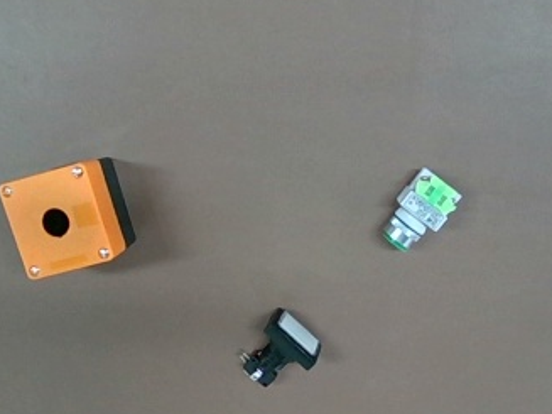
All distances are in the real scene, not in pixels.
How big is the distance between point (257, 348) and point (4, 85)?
1.006 ft

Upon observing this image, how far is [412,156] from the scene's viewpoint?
53.2cm

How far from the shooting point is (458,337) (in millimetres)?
554

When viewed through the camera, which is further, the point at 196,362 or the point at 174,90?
the point at 196,362

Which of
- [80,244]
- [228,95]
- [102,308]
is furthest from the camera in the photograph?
[102,308]

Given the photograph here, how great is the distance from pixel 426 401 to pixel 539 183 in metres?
0.21

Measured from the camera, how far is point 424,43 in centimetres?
51.7

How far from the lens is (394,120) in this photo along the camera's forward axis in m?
0.53

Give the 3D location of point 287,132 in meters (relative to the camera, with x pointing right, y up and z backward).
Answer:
(0.010, 0.060, -0.535)

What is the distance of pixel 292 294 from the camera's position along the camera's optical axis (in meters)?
0.56

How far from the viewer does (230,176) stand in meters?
0.55

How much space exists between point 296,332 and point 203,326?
8.5 cm

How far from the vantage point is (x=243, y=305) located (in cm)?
56.2

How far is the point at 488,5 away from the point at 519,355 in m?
0.29

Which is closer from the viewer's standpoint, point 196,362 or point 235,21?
point 235,21

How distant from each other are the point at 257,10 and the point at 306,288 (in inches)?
9.05

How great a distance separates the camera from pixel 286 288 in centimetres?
55.7

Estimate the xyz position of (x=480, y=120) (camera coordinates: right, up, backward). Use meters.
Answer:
(0.164, 0.069, -0.523)

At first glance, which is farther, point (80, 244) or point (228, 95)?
point (228, 95)

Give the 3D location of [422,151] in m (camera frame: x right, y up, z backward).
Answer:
(0.119, 0.045, -0.530)

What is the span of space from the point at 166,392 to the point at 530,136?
14.98 inches

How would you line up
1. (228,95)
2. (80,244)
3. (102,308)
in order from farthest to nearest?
1. (102,308)
2. (228,95)
3. (80,244)

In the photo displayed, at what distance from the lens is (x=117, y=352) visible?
0.58 metres
